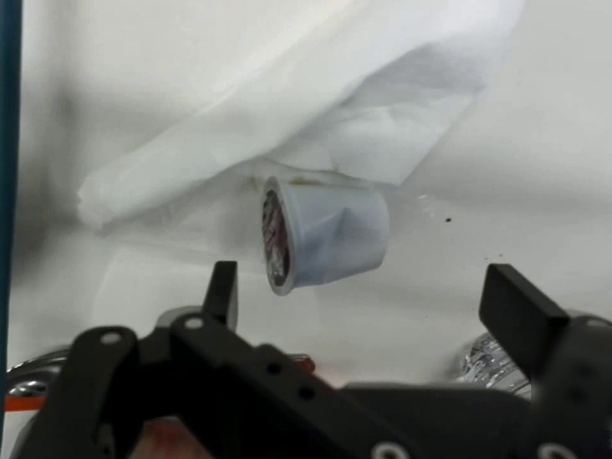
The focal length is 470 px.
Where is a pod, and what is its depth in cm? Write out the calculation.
Position in the image: (335, 233)
Edge pixels: (325, 183), (325, 284)
Span in pixels = 284 - 183 = 101 px
Real span ≈ 4.1 cm
Distance from the camera = focal length * real span / span in pixels = 470 * 4.1 / 101 = 19.1 cm
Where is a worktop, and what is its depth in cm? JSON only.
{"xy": [579, 122], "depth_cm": 20.9}
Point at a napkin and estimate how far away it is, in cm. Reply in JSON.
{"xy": [261, 127], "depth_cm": 16.3}
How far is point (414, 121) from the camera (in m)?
0.18
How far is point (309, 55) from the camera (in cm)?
16.4
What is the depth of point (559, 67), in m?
0.19
